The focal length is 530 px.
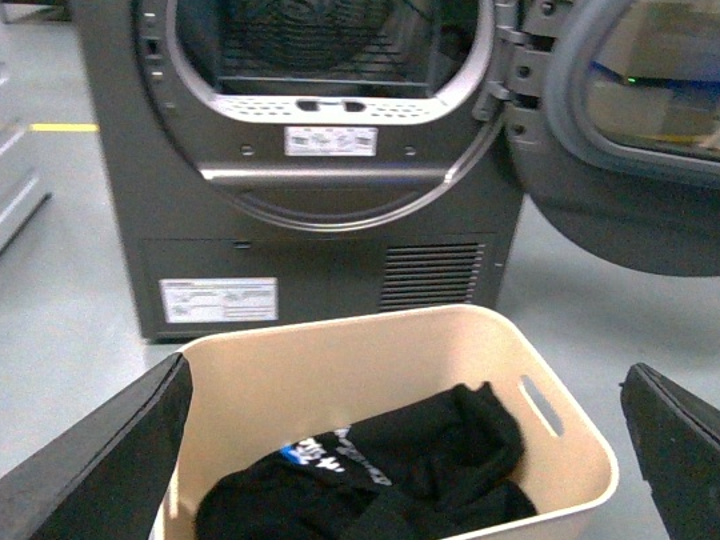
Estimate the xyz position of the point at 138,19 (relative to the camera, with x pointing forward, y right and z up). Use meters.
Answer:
(0.619, -0.260, 0.293)

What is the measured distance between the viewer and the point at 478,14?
734mm

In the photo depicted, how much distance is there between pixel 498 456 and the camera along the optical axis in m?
0.536

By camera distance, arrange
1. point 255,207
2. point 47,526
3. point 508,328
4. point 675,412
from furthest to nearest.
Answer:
point 255,207 → point 508,328 → point 675,412 → point 47,526

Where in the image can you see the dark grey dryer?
(316, 256)

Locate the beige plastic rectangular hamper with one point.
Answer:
[330,376]

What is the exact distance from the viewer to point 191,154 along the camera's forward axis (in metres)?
0.713

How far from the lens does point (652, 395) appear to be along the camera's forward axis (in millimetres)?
90

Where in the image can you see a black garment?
[382, 490]

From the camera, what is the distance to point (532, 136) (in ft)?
2.288

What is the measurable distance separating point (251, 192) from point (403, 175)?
21.7 centimetres

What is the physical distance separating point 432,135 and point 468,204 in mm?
116

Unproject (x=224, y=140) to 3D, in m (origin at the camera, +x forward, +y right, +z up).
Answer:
(0.712, -0.181, 0.173)

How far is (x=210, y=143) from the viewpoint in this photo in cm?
71.0

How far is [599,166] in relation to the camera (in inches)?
27.48

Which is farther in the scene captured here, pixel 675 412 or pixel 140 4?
pixel 140 4

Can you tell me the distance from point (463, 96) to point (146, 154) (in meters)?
0.429

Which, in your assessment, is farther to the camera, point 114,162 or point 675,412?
point 114,162

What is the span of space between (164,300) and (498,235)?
51.8cm

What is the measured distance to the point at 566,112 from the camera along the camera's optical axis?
66.4 cm
